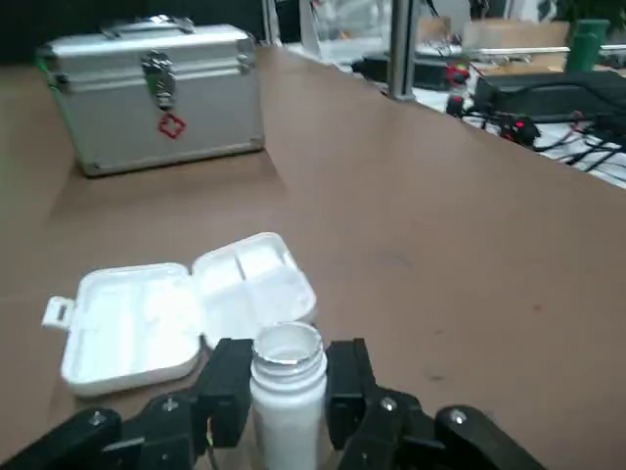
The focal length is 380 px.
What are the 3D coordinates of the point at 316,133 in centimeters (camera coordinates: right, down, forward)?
(0.1, -17.3, 62.1)

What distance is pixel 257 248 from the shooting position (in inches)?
12.44

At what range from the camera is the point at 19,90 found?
105.3cm

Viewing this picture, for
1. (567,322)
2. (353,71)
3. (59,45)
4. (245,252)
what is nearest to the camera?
(567,322)

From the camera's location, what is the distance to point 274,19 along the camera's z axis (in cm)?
172.0

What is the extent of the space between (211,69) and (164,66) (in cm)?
5.6

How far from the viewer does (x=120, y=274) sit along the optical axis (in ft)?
0.95

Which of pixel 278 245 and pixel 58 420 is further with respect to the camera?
pixel 278 245

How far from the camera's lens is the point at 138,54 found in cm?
44.6

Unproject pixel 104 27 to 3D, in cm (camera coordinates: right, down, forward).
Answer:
(-26.8, -26.7, 47.4)

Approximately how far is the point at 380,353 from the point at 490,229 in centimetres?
19.1

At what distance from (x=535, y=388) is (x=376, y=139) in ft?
1.44

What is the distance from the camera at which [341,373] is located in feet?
0.41

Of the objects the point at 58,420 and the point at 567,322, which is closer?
the point at 58,420

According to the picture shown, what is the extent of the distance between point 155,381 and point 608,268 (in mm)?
348

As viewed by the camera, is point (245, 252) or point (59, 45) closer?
point (245, 252)

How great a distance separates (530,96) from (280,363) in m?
0.66

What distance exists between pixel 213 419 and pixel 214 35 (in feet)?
1.59

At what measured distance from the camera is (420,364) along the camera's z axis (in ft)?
0.77

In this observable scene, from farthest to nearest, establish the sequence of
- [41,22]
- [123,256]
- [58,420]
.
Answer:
[41,22], [123,256], [58,420]

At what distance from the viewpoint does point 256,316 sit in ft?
0.82

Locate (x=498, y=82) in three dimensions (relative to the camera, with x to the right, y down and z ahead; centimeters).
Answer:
(31.8, -27.2, 65.4)

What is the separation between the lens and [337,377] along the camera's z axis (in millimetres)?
122
